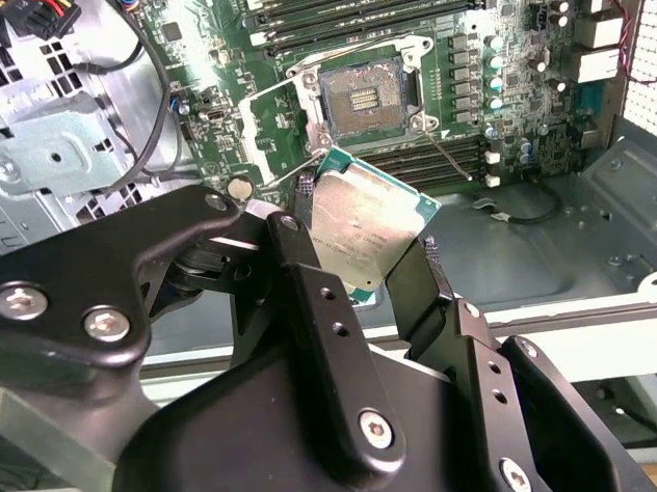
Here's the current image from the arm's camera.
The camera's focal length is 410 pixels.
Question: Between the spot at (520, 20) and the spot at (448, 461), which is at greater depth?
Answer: the spot at (520, 20)

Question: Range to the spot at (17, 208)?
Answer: 26.8 centimeters

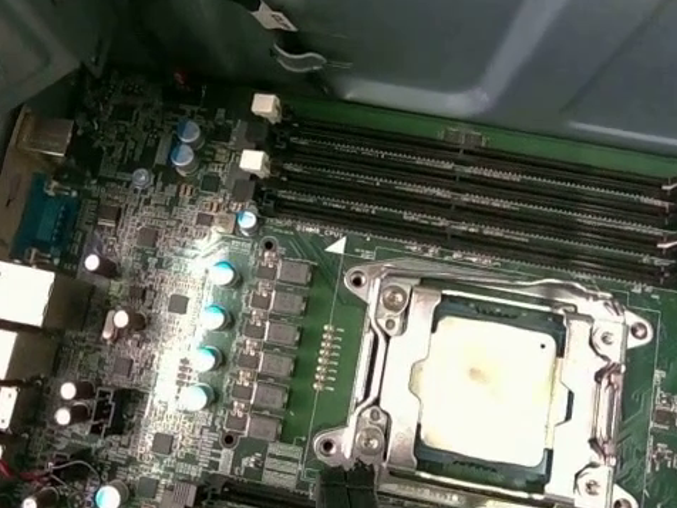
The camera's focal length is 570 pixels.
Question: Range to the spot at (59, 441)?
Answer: 18.2 centimeters

